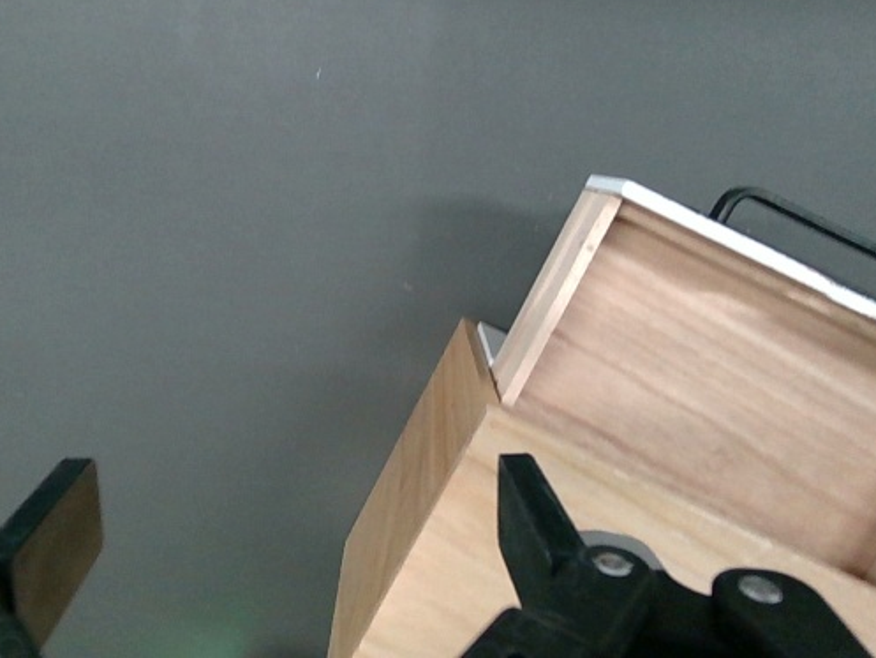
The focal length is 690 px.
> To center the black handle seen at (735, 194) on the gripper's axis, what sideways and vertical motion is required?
The sideways and vertical offset from the gripper's axis to the black handle seen at (735, 194) is 0.264 metres right and 0.068 metres up.
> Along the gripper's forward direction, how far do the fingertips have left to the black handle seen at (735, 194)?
Roughly 0.284 metres ahead of the tips.
